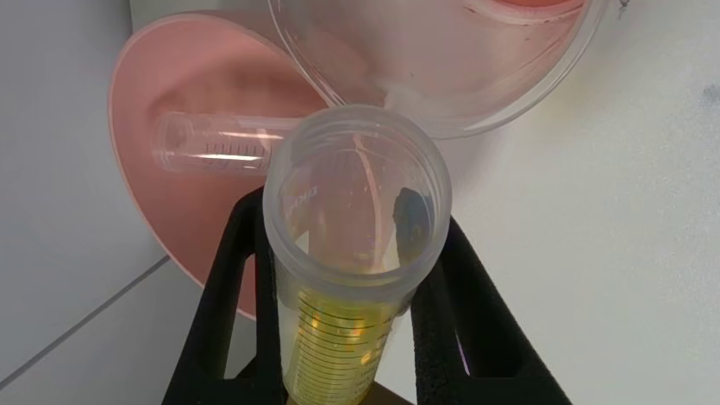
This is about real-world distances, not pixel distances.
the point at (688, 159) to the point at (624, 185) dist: 0.9 inches
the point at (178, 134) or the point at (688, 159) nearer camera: the point at (688, 159)
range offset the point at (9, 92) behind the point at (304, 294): 6.4 inches
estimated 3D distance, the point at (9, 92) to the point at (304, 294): 9.7 inches
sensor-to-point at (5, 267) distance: 12.1 inches
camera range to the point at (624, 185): 9.3 inches
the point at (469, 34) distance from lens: 9.0 inches
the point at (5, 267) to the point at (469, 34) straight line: 11.2 inches
